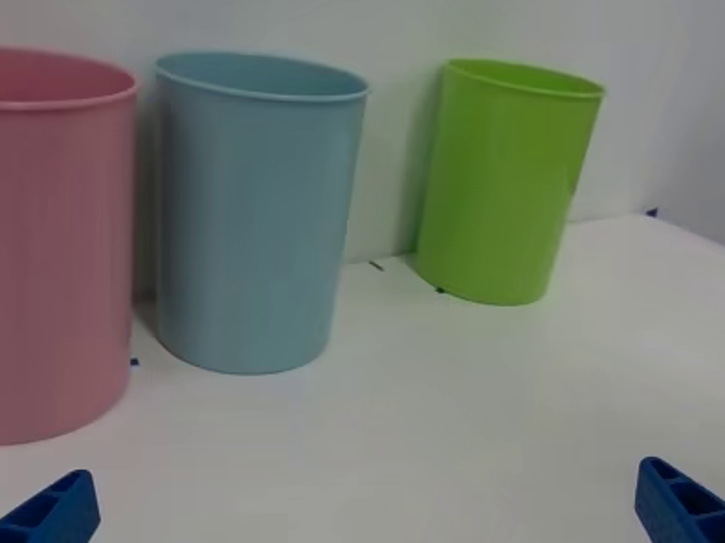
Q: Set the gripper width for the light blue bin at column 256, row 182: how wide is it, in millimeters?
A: My estimate is 142 mm.
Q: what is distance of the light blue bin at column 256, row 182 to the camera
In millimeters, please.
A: Depth: 500 mm.
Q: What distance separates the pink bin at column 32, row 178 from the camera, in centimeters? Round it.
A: About 39 cm from the camera.
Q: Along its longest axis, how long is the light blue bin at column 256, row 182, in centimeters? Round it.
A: Looks like 27 cm.
